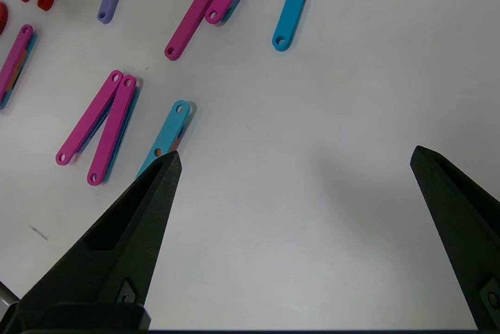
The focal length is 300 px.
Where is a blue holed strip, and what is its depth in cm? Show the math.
Location: (33, 38)
Edges: (1, 109), (36, 34)
Size in the image = sqrt((36 - 1)^2 + (109 - 34)^2) = 83 px
True size ≈ 11.5 cm
Distance = focal length * true size / size in the image = 300 * 11.5 / 83 = 41.6 cm
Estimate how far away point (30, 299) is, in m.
0.063
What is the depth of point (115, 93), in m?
0.346
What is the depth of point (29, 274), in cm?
34.7
